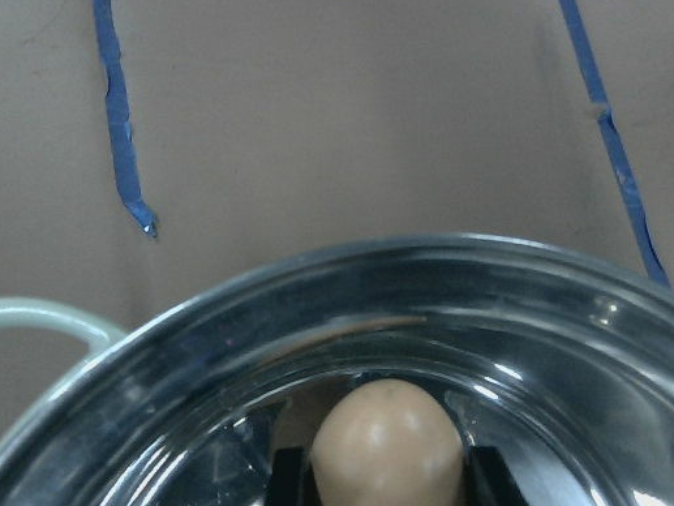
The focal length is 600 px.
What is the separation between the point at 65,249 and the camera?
257mm

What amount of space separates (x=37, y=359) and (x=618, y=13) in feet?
1.12

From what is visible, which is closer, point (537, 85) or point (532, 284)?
point (532, 284)

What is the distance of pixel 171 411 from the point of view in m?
0.15

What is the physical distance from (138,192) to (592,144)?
8.86 inches

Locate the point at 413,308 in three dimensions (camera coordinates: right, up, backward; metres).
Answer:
(0.020, -0.014, -0.155)

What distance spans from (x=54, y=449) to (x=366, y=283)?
8.0 centimetres

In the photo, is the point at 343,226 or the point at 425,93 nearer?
the point at 343,226

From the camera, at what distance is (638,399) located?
0.562 feet

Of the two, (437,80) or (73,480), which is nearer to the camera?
(73,480)

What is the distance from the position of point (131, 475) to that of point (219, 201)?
145 mm

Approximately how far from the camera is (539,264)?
0.15 metres

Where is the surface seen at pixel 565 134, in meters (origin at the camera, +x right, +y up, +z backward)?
(0.117, 0.060, -0.309)

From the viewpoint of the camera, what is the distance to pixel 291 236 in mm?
274

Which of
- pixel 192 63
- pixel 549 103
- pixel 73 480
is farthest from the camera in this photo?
pixel 549 103

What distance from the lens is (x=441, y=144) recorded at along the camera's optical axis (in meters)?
0.30

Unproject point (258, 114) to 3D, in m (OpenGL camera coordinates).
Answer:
(-0.037, 0.066, -0.287)

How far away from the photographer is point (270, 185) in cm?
27.9

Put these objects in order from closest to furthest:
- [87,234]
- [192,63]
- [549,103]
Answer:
[87,234] → [192,63] → [549,103]

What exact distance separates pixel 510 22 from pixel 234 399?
0.26 m

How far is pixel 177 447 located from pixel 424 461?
0.07 m

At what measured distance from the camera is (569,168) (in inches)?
12.00

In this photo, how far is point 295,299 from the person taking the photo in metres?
0.15
